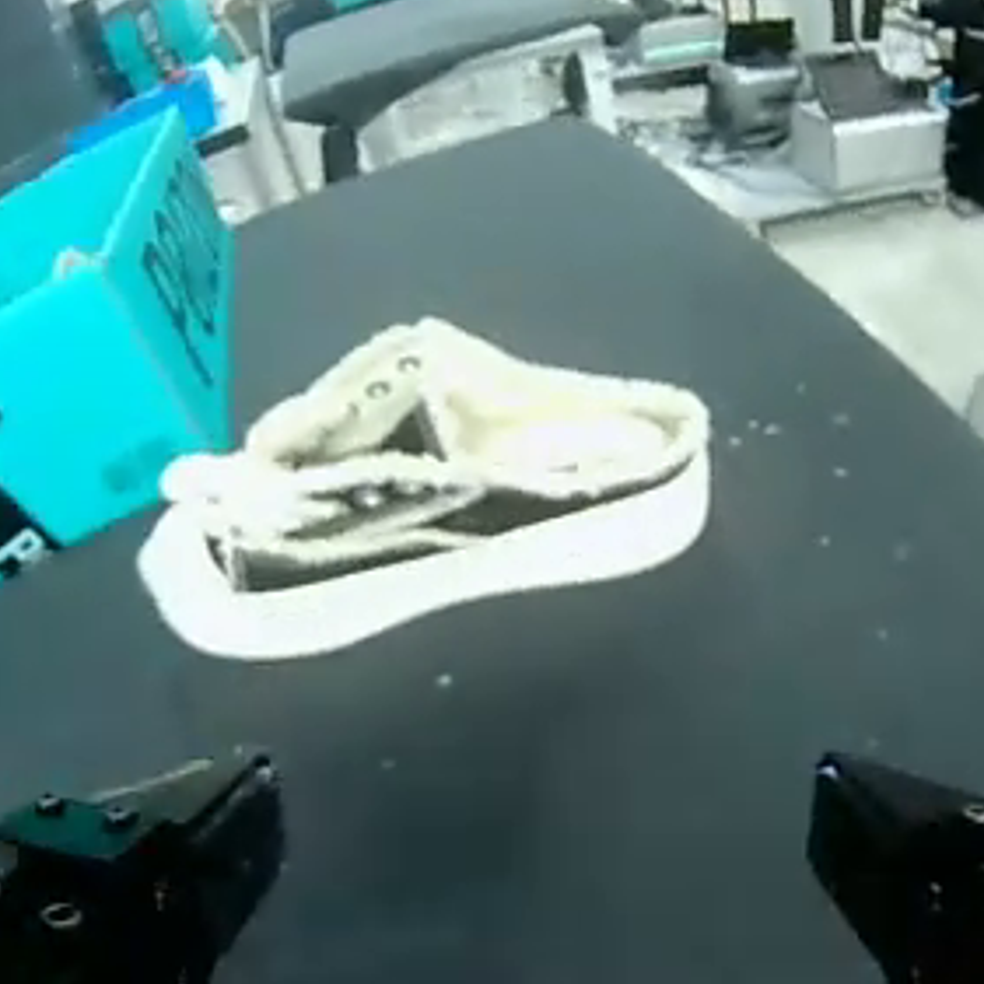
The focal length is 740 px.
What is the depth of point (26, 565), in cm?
39.7
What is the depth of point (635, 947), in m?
0.22
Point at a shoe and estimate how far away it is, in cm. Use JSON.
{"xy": [446, 470], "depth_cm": 24.8}
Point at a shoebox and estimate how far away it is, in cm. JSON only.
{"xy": [5, 418], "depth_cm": 33.0}
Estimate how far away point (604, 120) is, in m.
1.34
